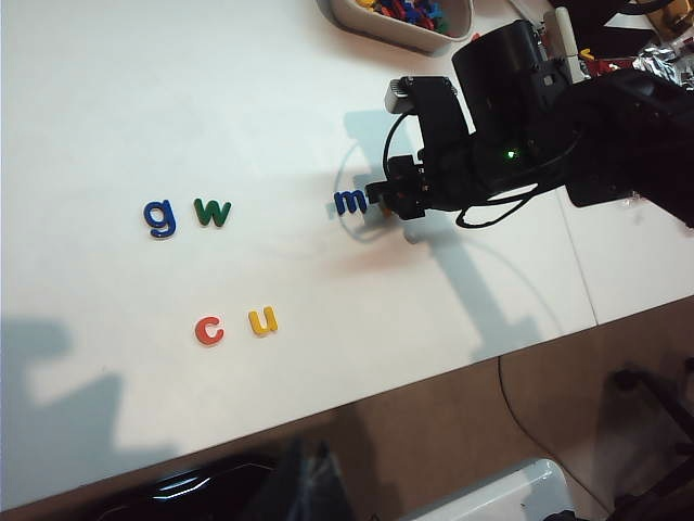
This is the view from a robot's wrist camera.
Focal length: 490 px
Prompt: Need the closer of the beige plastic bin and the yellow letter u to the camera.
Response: The yellow letter u

